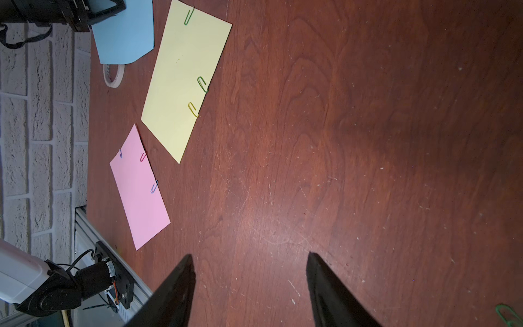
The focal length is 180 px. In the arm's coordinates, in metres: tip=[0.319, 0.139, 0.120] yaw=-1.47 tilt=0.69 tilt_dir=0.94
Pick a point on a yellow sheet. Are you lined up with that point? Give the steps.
Yellow sheet: pixel (193, 43)
Where the gripper would land if it went straight down: (310, 211)
Error right in the picture ≈ -0.177 m
Error up in the picture ≈ 0.209 m
Picture right, in the arm's axes = (cos(yaw), sin(yaw)) = (cos(-1.47), sin(-1.47)) = (0.101, -0.995)
Picture up, in the arm's axes = (-sin(yaw), cos(yaw)) = (0.995, 0.101)
Move = error right × picture right + error up × picture up = -0.177 × (0.101, -0.995) + 0.209 × (0.995, 0.101) = (0.190, 0.197) m
Target = tip + move = (0.319, 0.139) + (0.190, 0.197) = (0.509, 0.336) m
Distance to move = √(0.190² + 0.197²) = 0.274 m
Lined up (within 0.02 m)? 0.274 ≥ 0.02, so no
